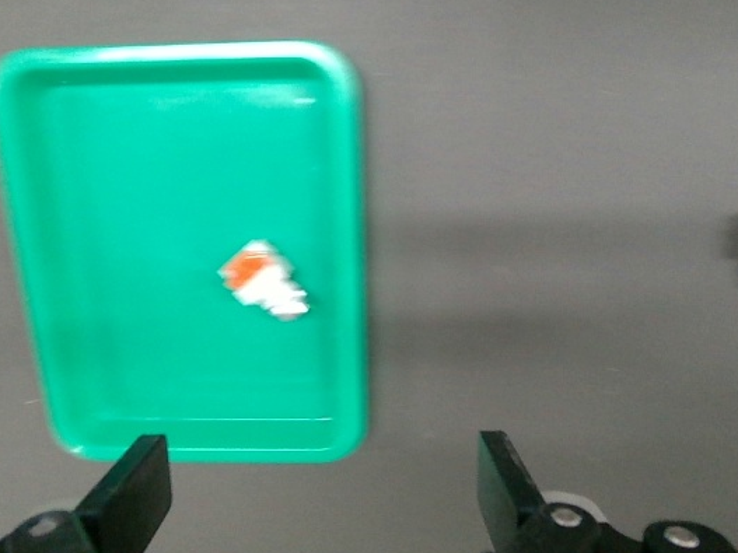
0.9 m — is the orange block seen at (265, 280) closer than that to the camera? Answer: Yes
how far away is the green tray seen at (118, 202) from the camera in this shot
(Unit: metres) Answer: 0.43
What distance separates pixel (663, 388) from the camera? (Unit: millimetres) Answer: 462
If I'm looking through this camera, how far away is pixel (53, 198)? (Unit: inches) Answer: 17
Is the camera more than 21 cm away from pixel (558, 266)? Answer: Yes
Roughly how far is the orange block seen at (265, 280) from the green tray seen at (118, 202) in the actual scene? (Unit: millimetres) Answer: 137
